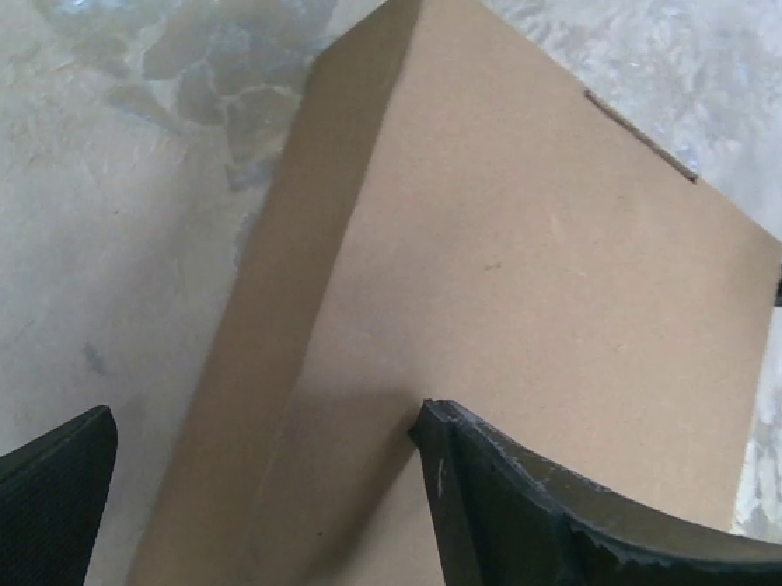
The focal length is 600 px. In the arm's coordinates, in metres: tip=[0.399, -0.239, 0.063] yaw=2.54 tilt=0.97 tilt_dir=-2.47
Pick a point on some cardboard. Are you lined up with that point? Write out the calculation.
Cardboard: pixel (494, 265)
Where the gripper would land, going straight down: (275, 412)
Gap right in the picture ≈ 0.057 m
Gap up in the picture ≈ 0.039 m
Picture right, in the arm's axes = (cos(yaw), sin(yaw)) = (cos(2.54), sin(2.54)) = (-0.824, 0.566)
Picture up, in the arm's axes = (-sin(yaw), cos(yaw)) = (-0.566, -0.824)
Move = gap right · picture right + gap up · picture up = 0.057 · (-0.824, 0.566) + 0.039 · (-0.566, -0.824) = (-0.069, 0.000) m
New position = tip + move = (0.399, -0.239) + (-0.069, 0.000) = (0.330, -0.239) m
Length of the move = √((-0.069)² + 0.000²) = 0.069 m
Lined up (within 0.02 m)? 0.069 ≥ 0.02, so no
